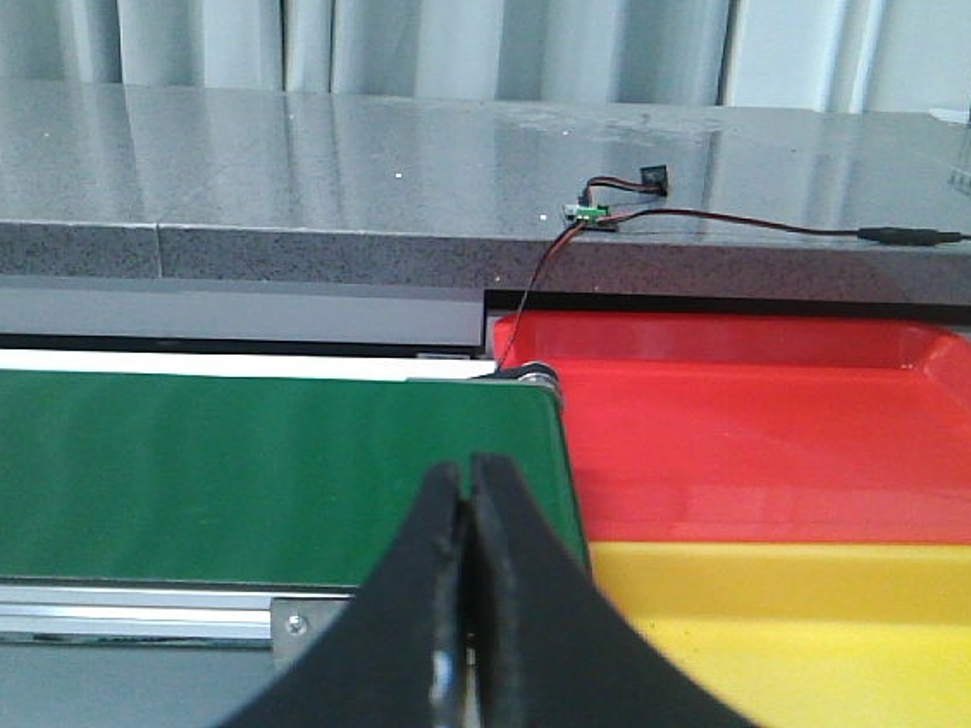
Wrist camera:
Euclidean distance to the gripper's fingertips: which is smaller, that of the red tray at (717,427) or that of the yellow tray at (808,634)? Name the object.
=> The yellow tray
Is the green conveyor belt at (105,477) situated farther than 100mm from the tips of the gripper's fingers, straight-line? (Y/N)
=> Y
